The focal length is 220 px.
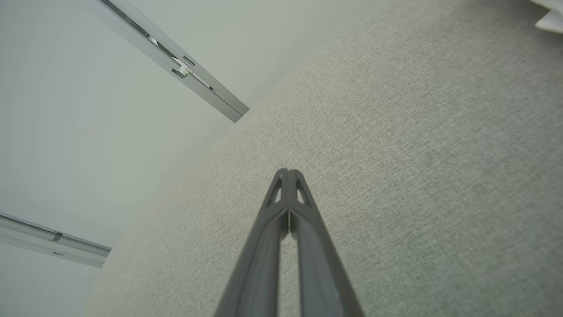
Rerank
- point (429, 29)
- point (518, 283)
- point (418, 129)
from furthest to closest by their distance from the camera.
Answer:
point (429, 29) → point (418, 129) → point (518, 283)

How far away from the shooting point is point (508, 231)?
0.102m

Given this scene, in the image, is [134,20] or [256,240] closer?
[256,240]

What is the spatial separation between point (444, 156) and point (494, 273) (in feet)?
0.224

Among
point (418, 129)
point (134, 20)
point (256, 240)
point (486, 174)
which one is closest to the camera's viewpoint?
point (256, 240)

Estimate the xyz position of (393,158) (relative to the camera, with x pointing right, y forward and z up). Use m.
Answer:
(0.083, 0.160, -0.001)

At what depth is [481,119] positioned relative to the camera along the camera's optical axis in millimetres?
134

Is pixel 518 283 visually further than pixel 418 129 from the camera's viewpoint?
No

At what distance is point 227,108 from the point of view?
714 mm

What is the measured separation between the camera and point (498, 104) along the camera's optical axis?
5.18 inches

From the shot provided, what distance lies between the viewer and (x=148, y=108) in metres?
0.659

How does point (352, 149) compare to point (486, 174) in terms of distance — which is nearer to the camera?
point (486, 174)

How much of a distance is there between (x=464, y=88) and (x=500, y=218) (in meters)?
0.093

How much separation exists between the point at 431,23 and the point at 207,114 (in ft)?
2.089

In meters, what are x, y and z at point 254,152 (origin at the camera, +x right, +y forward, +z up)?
(-0.037, 0.303, 0.006)

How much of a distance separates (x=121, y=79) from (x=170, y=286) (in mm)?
585

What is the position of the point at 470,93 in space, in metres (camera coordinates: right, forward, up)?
(0.132, 0.146, 0.044)

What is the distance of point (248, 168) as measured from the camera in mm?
290

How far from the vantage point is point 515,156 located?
0.372ft

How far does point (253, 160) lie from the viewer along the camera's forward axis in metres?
0.293

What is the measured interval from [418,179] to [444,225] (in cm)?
3.2

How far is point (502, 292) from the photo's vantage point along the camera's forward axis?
3.71 inches

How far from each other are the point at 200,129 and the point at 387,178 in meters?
0.687
